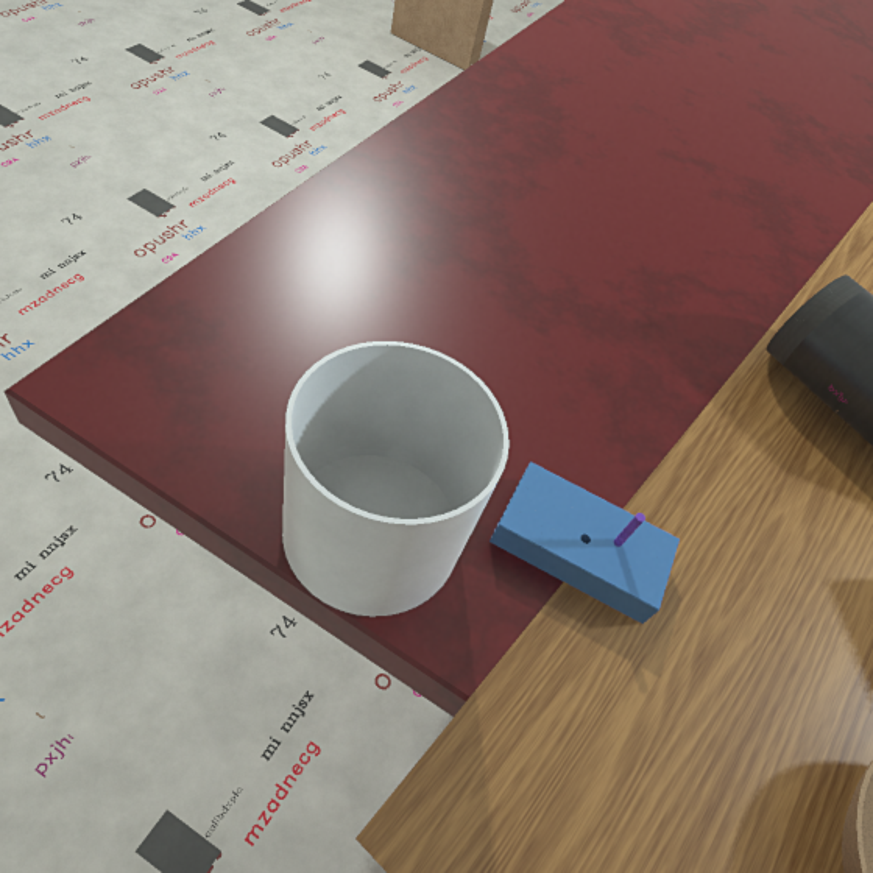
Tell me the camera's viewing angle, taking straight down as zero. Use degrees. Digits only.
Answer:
37
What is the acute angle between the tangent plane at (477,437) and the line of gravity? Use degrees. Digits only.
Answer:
0
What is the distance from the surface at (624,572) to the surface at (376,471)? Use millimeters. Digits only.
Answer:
126
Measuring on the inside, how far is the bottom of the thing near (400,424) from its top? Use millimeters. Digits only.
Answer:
80
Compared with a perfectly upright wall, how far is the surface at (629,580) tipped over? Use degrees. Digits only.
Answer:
90
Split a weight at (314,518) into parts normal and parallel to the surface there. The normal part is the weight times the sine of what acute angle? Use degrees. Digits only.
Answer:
0
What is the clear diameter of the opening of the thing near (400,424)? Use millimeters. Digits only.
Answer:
79
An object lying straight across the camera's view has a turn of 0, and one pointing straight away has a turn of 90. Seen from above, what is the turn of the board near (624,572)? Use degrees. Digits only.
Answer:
26
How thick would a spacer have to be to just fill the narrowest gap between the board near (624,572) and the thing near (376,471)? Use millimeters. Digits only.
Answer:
15
